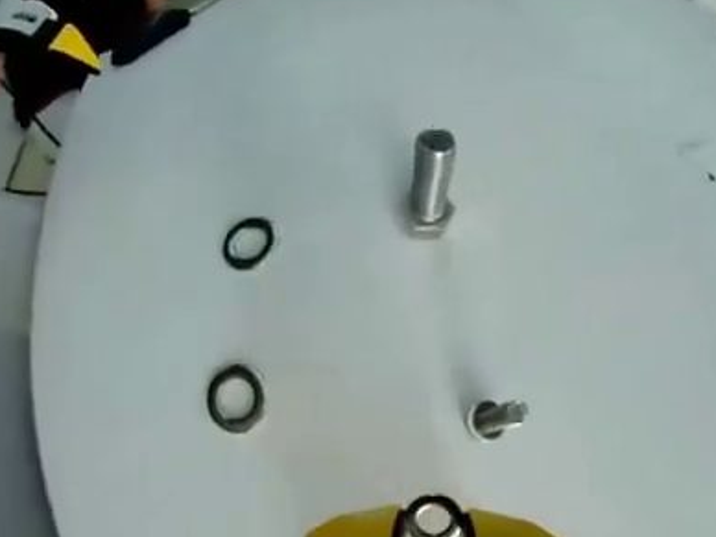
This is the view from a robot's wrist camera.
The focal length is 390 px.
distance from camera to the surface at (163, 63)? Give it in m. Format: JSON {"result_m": 0.349}
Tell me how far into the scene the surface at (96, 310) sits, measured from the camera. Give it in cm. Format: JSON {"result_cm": 22.7}
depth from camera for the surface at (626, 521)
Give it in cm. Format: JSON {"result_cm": 14.1}
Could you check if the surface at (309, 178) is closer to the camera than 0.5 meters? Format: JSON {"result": true}
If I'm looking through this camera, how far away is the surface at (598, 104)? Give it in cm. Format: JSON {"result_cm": 27.4}
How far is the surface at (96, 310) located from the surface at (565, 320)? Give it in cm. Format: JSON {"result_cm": 29.7}
